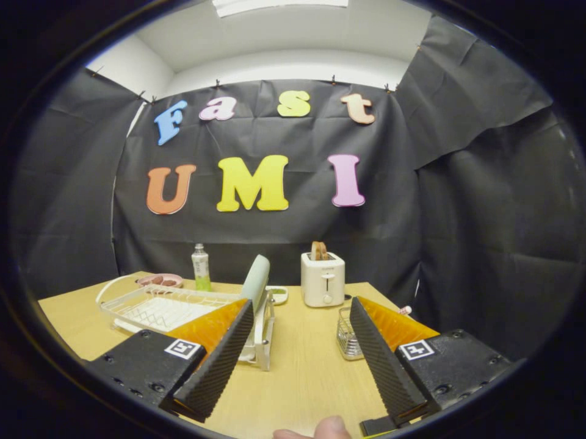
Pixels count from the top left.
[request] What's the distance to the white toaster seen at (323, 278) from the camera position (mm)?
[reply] 532 mm.
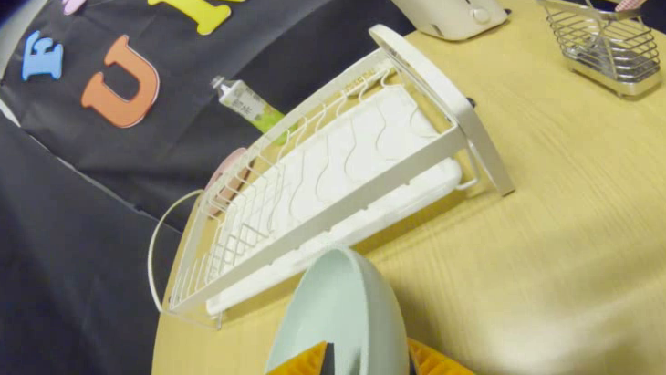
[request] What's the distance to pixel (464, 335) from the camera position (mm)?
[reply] 137 mm.
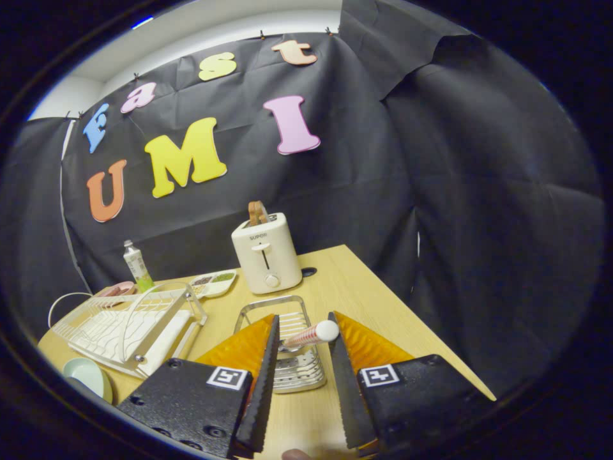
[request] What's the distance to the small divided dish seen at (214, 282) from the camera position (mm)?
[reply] 534 mm.
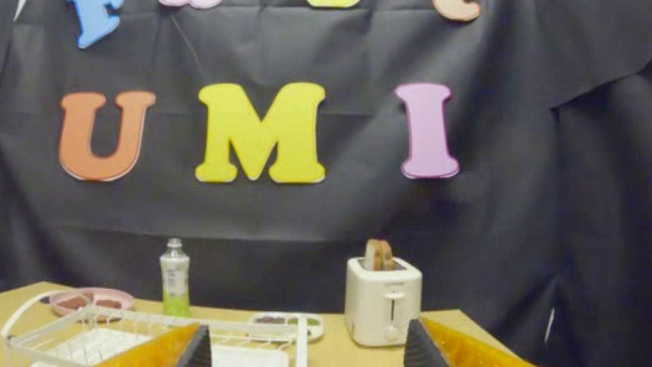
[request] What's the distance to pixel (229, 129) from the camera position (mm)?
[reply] 1061 mm.
